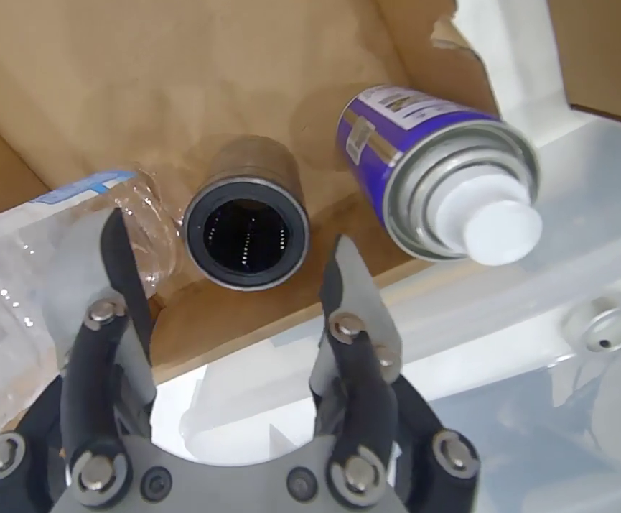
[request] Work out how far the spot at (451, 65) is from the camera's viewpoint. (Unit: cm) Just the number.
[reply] 13
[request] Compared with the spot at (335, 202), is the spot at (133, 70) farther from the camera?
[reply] No
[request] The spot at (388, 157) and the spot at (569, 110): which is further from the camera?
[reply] spot at (569, 110)
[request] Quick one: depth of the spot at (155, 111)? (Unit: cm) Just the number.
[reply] 17
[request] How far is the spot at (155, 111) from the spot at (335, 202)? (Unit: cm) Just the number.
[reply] 11
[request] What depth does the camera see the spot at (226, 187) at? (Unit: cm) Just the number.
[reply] 12
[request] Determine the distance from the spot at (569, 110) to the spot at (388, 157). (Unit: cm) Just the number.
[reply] 15
